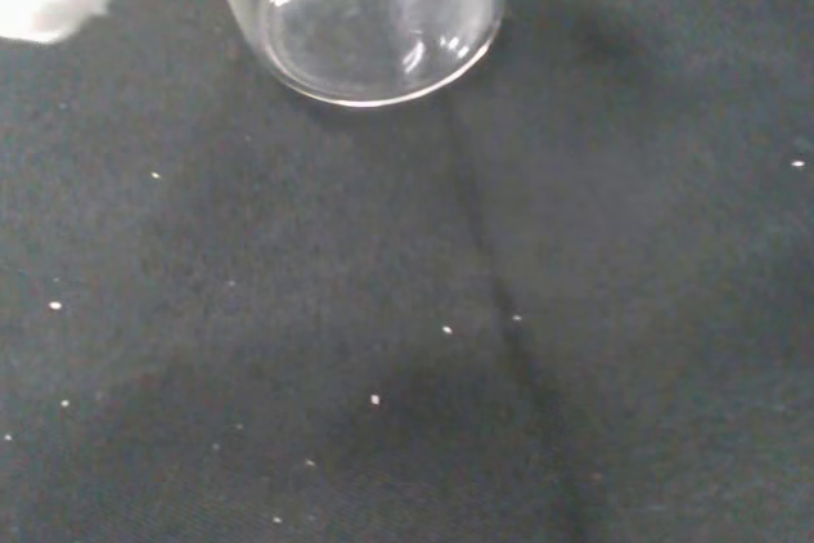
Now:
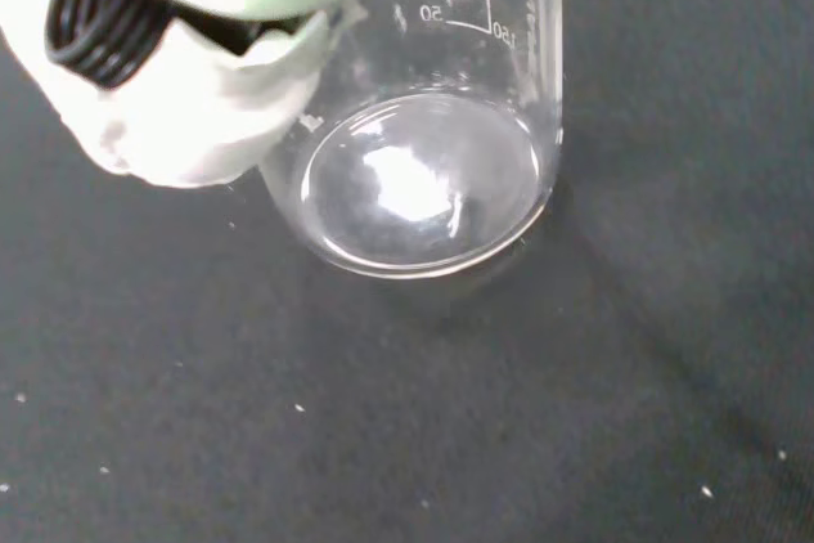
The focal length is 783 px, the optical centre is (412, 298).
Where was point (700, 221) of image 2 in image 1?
[558, 103]
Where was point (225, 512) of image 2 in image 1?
[69, 243]
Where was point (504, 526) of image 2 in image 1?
[294, 315]
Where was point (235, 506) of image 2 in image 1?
[79, 240]
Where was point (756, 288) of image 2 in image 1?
[575, 176]
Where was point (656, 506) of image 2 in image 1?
[416, 330]
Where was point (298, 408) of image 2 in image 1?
[157, 172]
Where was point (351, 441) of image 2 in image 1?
[193, 213]
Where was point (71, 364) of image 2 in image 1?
out of view
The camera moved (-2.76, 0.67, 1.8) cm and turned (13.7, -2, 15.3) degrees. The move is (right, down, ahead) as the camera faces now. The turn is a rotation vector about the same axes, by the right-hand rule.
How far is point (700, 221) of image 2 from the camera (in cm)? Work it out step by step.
Same point in image 1: (558, 103)
Lens distortion: small
Without the rotation = (558, 103) rotated by (-13.7, 2, -15.3) degrees = (550, 257)
Disparity in x = 550 − 700 = -150 px
Pixels from centre = 550 − 412 = 138 px
Depth = (focal length × move right − pixels from centre × move ahead) / disparity = (783 × (-2.76) − 138 × 1.8) / (-150) = (-2161.08 − 248.4) / (-150) = -2409.48 / (-150) = 16.1 cm
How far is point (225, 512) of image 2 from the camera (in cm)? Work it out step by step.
Same point in image 1: (69, 243)
Lens distortion: small
Without the rotation = (69, 243) rotated by (-13.7, 2, -15.3) degrees = (115, 520)
Disparity in x = 115 − 225 = -110 px
Pixels from centre = 115 − 412 = -297 px
Depth = (focal length × move right − pixels from centre × move ahead) / disparity = (783 × (-2.76) − (-297) × 1.8) / (-110) = (-2161.08 − (-534.6)) / (-110) = -1626.48 / (-110) = 14.8 cm
